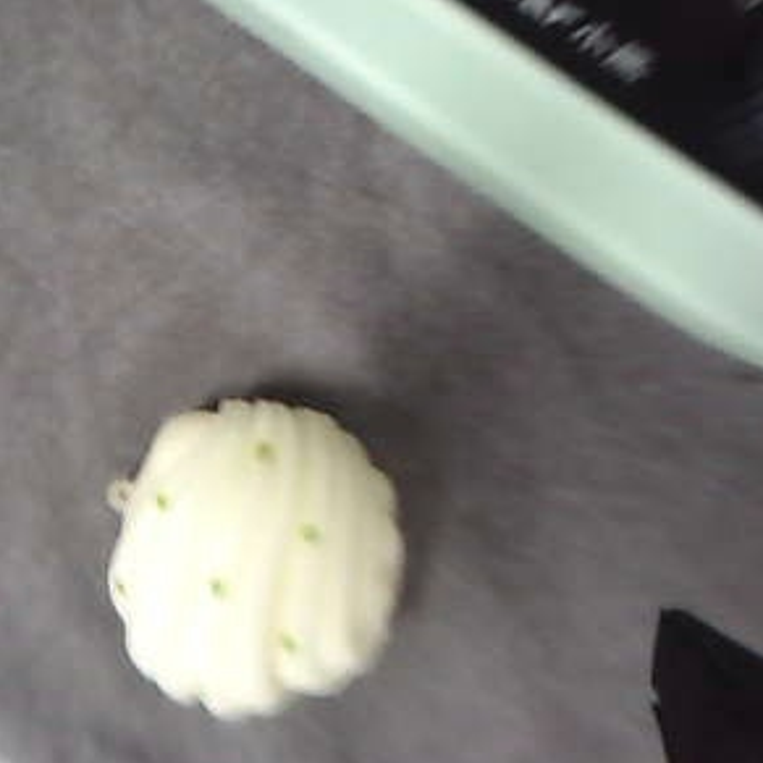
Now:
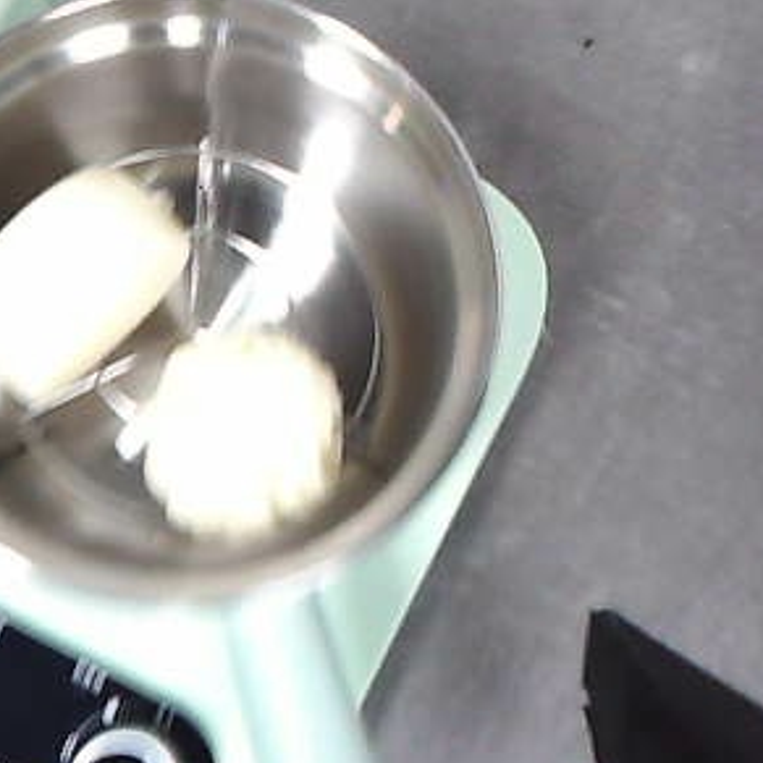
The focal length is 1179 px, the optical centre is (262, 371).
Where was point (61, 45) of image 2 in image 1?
out of view
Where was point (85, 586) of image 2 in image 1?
out of view
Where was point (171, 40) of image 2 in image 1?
out of view
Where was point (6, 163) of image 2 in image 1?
out of view
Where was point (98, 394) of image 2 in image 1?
out of view
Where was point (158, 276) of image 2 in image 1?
out of view
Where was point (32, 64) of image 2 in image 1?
out of view
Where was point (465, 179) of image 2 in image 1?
out of view
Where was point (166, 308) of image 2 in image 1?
out of view
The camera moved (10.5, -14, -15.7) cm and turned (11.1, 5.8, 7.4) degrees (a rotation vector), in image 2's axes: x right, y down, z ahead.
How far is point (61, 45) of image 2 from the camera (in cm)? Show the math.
Match in image 1: out of view, so can't triangulate
Depth: about 28.2 cm
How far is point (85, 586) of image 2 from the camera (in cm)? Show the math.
Match in image 1: out of view, so can't triangulate
Depth: about 26.8 cm
